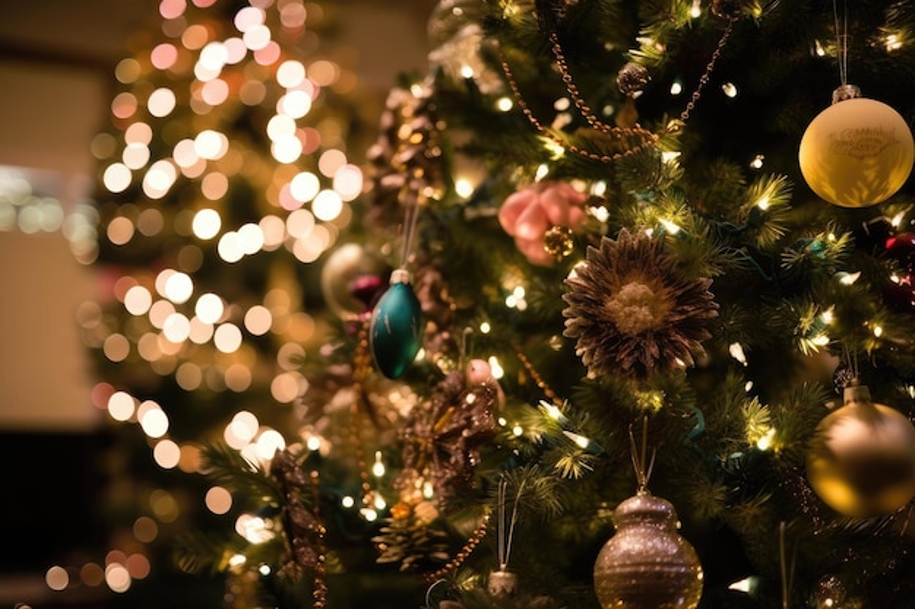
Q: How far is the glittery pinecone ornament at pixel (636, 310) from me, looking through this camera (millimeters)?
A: about 935 mm
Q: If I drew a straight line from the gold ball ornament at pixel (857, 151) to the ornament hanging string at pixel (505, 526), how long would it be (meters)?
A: about 0.322 m
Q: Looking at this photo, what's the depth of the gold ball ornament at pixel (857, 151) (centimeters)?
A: about 93.0 cm
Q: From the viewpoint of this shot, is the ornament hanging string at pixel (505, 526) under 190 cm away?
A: yep
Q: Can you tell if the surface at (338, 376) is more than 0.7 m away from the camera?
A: yep
